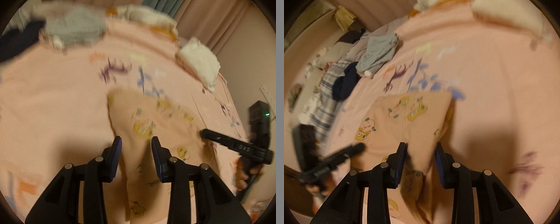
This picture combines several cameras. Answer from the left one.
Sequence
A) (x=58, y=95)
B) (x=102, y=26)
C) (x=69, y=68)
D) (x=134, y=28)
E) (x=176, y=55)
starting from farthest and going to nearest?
1. (x=176, y=55)
2. (x=134, y=28)
3. (x=102, y=26)
4. (x=69, y=68)
5. (x=58, y=95)

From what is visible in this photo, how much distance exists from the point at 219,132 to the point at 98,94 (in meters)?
0.42

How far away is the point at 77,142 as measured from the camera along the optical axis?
0.14 m

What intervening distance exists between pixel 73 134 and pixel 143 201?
13.8cm

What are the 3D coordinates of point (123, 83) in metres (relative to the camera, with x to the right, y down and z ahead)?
(-0.035, -0.073, 0.249)

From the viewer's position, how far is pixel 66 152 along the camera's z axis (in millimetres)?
120

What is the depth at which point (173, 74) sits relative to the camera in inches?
15.64

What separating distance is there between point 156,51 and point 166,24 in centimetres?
29.3

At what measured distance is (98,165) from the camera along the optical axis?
2.75 inches

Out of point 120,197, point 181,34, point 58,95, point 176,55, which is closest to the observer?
point 120,197

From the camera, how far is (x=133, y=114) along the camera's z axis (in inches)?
6.47

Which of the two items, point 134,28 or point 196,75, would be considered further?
point 196,75

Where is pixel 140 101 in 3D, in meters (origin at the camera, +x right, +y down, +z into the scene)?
(0.004, -0.021, 0.187)

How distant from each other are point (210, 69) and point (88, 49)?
0.58 meters

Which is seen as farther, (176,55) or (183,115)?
(176,55)

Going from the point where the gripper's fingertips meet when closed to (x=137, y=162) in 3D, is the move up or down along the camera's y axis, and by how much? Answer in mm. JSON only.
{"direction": "down", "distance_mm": 29}

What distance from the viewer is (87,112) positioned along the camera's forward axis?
170 millimetres

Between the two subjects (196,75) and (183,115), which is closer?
(183,115)

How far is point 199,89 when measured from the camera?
16.78 inches

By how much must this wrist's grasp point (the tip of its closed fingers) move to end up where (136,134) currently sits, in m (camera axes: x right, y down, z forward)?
(-0.002, -0.006, 0.016)

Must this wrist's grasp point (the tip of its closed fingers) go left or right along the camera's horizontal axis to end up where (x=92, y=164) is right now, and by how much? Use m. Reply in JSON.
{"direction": "left", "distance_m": 0.034}

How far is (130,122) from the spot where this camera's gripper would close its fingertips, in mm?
35

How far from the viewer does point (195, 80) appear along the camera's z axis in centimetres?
46.2

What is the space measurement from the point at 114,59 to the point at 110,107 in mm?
202

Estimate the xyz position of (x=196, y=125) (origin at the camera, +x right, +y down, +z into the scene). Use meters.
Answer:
(0.126, 0.026, 0.205)

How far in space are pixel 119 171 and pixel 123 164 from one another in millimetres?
12

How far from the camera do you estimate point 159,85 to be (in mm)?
309
